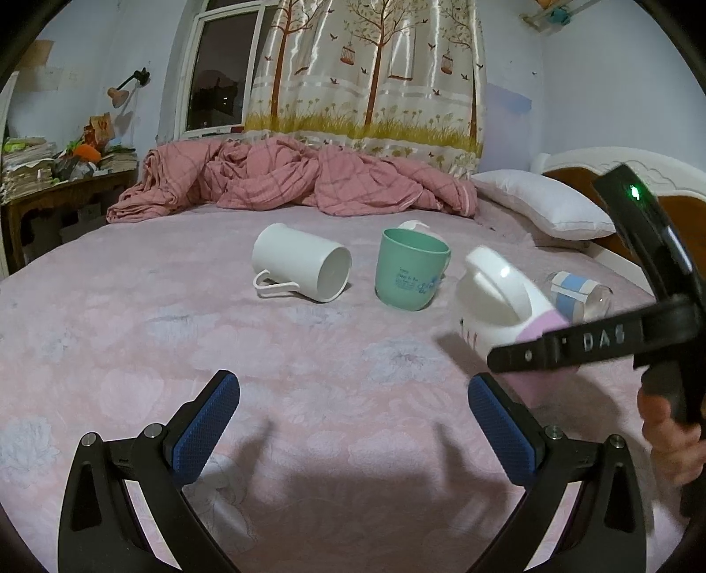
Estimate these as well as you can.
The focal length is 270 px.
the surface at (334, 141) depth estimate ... 114.5 centimeters.
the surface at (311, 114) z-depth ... 104.6 centimeters.
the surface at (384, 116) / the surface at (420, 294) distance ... 113.0 centimeters.
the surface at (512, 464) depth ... 6.1 centimeters.
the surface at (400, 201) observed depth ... 100.1 centimeters.
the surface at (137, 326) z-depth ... 22.4 centimeters.
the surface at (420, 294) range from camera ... 32.8 centimeters.
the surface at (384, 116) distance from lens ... 107.7 centimeters.
